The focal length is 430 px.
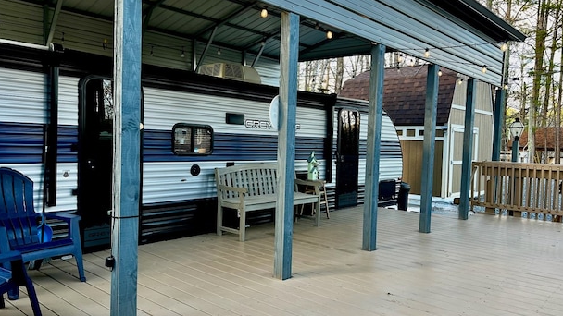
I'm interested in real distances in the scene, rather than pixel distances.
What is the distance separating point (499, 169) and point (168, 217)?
261 inches

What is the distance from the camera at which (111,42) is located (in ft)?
23.1

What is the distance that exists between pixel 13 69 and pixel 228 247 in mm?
3103

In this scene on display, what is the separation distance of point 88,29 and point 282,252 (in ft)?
16.2

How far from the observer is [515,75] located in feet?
59.5

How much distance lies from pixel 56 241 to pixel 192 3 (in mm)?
4313

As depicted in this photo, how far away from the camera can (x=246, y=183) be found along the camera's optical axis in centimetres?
662

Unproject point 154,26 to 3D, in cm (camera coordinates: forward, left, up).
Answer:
(737, 218, 226)

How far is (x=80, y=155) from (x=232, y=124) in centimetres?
233

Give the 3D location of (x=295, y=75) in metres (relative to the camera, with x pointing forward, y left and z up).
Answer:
(4.35, -0.15, 0.84)

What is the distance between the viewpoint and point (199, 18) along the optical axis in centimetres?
727

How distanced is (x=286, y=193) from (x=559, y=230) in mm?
5674

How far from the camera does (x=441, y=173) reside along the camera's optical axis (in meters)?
13.3

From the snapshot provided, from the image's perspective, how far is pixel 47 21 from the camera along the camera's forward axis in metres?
6.28

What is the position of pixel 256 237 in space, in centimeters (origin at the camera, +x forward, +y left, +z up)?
(619, 37, -114)

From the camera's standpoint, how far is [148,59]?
24.4 feet

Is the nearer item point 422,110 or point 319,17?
point 319,17

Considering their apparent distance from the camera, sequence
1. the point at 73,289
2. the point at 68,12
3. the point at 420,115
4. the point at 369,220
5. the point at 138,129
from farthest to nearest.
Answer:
the point at 420,115 → the point at 68,12 → the point at 369,220 → the point at 73,289 → the point at 138,129

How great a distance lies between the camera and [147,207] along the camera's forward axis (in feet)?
18.2

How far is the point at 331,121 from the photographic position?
8.35 m

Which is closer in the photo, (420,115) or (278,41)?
(278,41)

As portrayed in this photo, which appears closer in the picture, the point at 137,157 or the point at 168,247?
the point at 137,157

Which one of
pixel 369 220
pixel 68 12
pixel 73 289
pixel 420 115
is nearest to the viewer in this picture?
pixel 73 289
